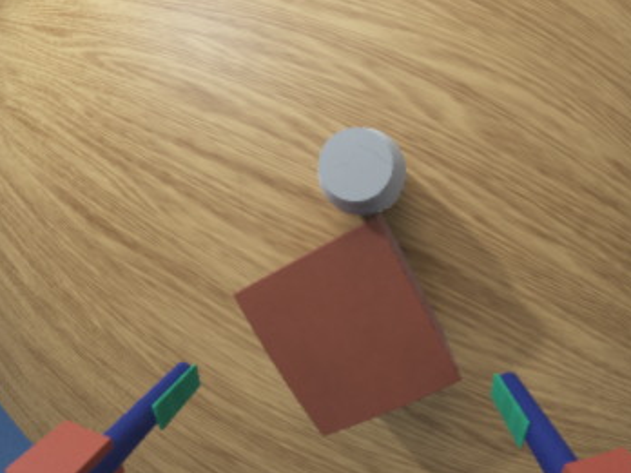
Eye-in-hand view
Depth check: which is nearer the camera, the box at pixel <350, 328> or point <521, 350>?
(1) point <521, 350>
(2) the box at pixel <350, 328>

(2) the box at pixel <350, 328>

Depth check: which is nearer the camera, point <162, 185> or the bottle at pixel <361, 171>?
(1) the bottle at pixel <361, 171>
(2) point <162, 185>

(1) the bottle at pixel <361, 171>

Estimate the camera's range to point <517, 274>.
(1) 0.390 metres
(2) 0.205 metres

(2) 0.205 metres

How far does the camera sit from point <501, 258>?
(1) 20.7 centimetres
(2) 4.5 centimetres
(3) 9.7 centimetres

(1) 20.7 centimetres

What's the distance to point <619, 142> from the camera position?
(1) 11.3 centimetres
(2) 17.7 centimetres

(2) 17.7 centimetres

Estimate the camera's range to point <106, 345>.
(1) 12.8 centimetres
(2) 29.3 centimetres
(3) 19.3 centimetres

(2) 29.3 centimetres

